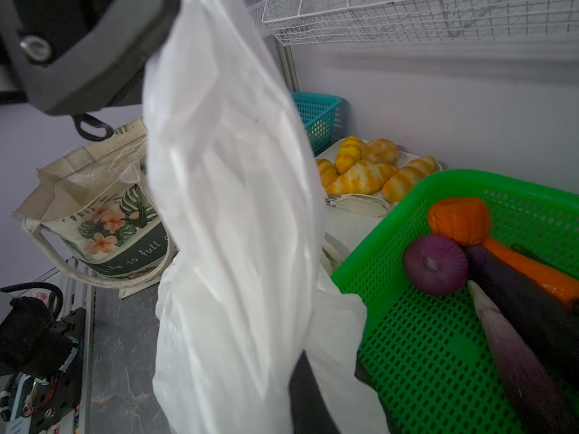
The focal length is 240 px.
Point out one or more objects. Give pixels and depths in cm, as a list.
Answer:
- croissant tray [372, 169]: 49.7 cm
- orange pumpkin [460, 219]: 32.6 cm
- purple onion [434, 264]: 31.5 cm
- orange carrot [537, 276]: 29.9 cm
- cream canvas tote [105, 221]: 35.3 cm

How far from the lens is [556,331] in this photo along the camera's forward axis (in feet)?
0.833

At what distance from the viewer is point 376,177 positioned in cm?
49.1

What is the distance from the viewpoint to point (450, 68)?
16.13 inches

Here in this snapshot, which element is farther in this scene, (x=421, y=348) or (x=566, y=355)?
(x=421, y=348)

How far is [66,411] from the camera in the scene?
372 millimetres

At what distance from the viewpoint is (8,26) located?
7.1cm

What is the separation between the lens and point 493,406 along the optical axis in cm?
26.2

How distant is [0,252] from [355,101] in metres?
0.931

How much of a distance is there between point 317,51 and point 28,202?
66.2cm

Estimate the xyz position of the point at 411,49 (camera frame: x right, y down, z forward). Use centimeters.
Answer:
(21.8, -28.4, 44.1)

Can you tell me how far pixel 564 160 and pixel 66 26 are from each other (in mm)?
544

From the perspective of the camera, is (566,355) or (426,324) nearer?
(566,355)

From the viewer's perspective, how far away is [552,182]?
15.18 inches

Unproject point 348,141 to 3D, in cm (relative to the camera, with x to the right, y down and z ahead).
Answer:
(14.2, -17.3, 59.8)

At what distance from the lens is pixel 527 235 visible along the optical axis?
332mm

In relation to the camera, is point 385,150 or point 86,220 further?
point 385,150

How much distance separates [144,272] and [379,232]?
16.34 inches
